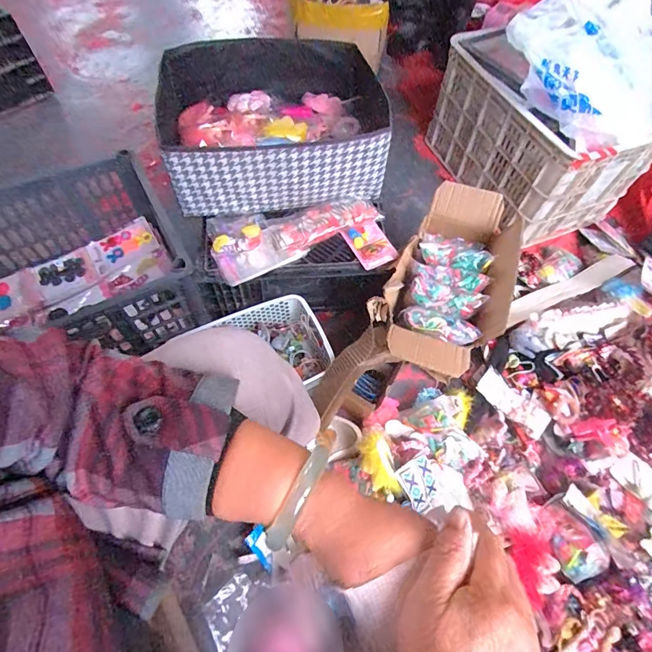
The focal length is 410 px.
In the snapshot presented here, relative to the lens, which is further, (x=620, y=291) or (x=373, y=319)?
(x=620, y=291)

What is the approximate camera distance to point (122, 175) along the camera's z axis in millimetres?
837

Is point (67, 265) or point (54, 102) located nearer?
point (67, 265)

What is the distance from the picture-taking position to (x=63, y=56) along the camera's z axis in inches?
61.57

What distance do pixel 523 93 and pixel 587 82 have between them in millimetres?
123

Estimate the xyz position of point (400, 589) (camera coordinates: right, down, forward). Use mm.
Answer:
(46, 161, 259)

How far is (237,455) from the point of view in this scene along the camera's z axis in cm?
28.5

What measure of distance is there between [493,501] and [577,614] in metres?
0.199

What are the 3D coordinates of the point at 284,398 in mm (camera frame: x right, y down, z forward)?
(-42, 73, 422)

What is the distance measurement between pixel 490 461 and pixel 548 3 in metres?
0.925

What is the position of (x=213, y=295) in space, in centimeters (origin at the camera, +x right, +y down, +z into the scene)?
(-22.1, -6.2, 80.6)

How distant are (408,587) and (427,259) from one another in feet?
2.002

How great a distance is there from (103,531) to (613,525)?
30.74 inches

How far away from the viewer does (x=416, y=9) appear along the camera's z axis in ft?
3.992

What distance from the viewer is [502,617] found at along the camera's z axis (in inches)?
8.93

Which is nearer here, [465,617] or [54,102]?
[465,617]

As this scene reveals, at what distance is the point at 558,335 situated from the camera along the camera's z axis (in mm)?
845

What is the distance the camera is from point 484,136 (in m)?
1.009

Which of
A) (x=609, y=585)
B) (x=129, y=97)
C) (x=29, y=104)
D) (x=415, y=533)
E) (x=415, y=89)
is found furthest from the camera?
(x=415, y=89)

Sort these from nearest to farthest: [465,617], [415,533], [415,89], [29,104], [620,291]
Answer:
[465,617] < [415,533] < [620,291] < [29,104] < [415,89]

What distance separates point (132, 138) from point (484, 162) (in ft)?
3.445

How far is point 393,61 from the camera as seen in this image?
1392 millimetres

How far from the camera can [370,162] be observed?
74.1cm
